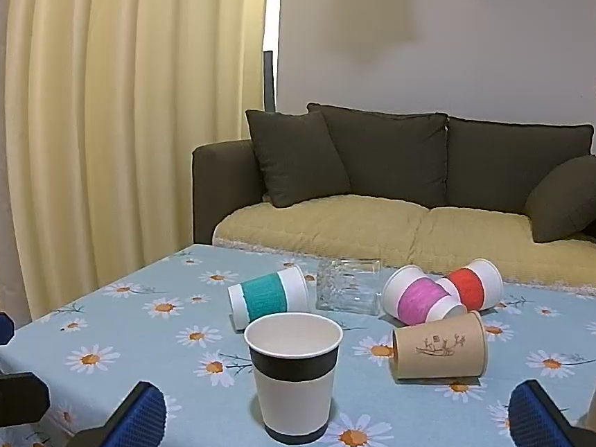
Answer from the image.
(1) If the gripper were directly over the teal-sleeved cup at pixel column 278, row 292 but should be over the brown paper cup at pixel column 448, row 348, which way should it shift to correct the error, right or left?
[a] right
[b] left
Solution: a
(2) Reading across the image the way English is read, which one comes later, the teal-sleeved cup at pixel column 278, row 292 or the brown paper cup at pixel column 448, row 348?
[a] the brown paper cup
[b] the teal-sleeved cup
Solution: a
